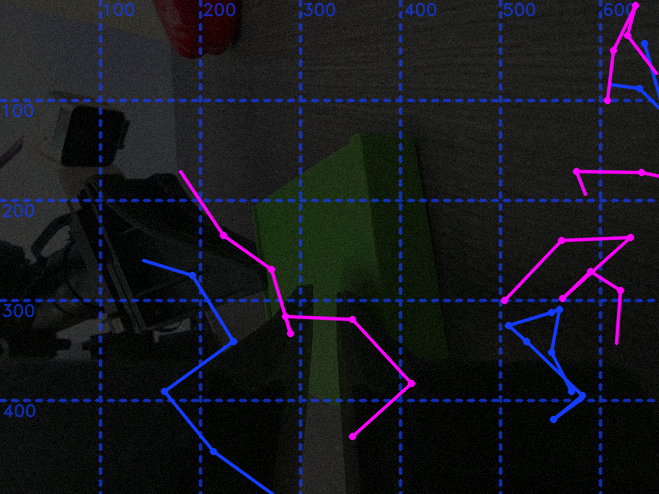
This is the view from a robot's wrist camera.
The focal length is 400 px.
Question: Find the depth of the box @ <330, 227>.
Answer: Approx. 158 millimetres.

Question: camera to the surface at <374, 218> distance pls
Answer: Approx. 130 millimetres.

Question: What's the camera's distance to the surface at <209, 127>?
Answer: Approx. 438 millimetres.

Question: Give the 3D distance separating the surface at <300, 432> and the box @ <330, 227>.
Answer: Approx. 77 millimetres.

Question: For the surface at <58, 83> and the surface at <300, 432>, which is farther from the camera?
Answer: The surface at <58, 83>.

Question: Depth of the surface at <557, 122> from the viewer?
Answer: Approx. 99 millimetres.

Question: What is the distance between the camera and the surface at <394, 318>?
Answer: Approx. 131 millimetres.

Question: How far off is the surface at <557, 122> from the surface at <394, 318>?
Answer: Approx. 72 millimetres.

